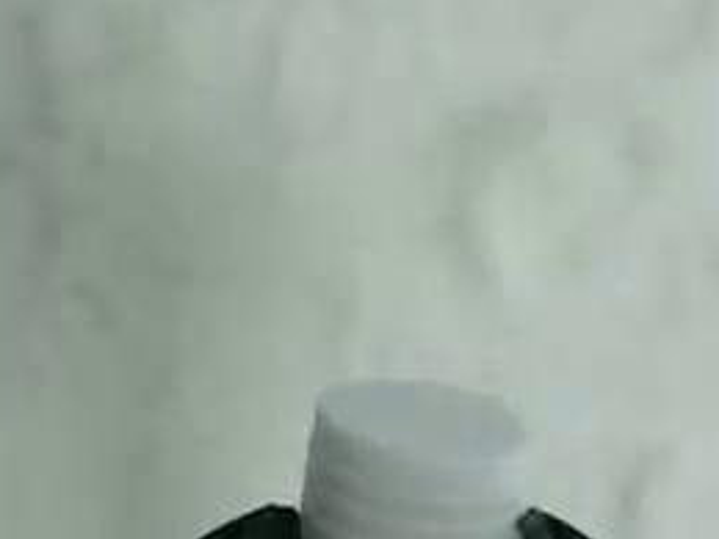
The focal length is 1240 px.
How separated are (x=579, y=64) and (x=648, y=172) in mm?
23

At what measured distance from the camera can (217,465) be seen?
0.232 m

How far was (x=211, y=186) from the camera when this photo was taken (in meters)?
0.236

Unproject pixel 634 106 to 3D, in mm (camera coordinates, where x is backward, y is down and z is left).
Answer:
(-222, -29, -49)

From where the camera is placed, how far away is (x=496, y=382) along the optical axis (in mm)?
223

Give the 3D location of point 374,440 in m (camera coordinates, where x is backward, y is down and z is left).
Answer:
(-0.123, 0.017, -0.001)

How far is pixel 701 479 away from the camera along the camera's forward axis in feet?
0.704

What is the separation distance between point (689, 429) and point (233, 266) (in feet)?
0.290

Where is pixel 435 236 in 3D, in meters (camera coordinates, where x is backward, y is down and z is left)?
(-0.228, -0.006, -0.014)

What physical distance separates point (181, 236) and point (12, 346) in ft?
0.127

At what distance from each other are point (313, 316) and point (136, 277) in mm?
35

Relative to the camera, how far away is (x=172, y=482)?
233 millimetres

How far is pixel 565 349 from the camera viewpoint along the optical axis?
221 millimetres

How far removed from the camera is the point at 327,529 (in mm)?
127

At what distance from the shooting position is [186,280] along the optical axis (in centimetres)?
23.6

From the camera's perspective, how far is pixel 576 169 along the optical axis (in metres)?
0.224

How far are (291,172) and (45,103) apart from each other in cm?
4.9

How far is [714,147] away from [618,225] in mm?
21
